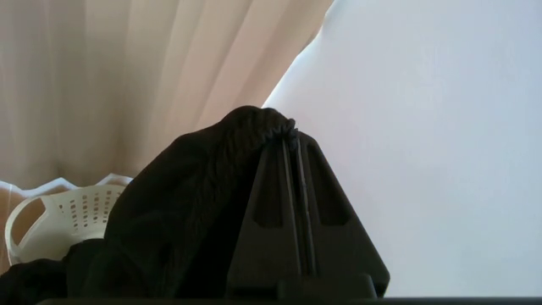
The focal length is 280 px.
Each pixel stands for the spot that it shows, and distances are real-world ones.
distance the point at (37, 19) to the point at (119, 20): 6.5 inches
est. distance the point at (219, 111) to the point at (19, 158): 27.2 inches
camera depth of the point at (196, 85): 35.4 inches
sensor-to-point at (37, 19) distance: 23.5 inches
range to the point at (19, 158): 35.8 inches
